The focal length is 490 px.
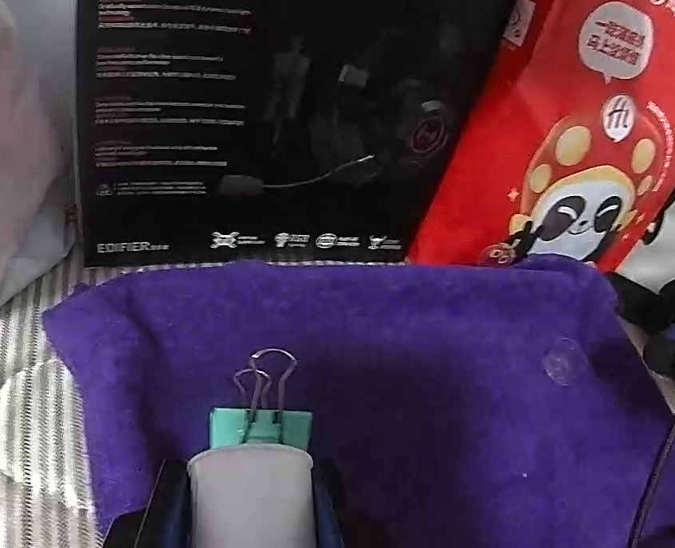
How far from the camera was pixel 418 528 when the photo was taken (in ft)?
0.648

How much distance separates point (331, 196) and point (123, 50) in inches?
5.53

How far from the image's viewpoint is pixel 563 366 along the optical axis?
0.309 metres

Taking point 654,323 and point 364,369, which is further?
point 654,323

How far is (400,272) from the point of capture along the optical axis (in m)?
0.271

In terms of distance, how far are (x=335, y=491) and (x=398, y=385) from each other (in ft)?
0.522

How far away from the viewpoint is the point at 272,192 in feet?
0.860

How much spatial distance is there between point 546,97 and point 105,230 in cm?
25.8

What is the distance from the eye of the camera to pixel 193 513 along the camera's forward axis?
93mm

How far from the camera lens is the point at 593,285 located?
0.333 m

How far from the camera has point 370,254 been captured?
32.4 cm

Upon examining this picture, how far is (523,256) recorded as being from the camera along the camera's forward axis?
0.335 meters

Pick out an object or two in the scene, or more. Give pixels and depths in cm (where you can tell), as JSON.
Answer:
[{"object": "small grey-white cylinder", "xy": [253, 530], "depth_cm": 8.8}, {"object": "teal binder clip", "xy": [260, 426], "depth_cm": 19.3}, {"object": "purple towel", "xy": [456, 434], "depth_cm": 24.2}, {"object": "black headset box", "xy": [280, 60], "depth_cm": 21.1}, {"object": "small clear suction cup", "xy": [563, 362]}]

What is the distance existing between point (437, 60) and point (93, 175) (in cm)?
18.3

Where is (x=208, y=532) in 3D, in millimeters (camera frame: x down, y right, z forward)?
(53, -25, 87)

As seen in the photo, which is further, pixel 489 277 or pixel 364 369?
pixel 489 277

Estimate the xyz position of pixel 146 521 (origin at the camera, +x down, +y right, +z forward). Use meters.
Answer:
(0.046, -0.035, 0.077)
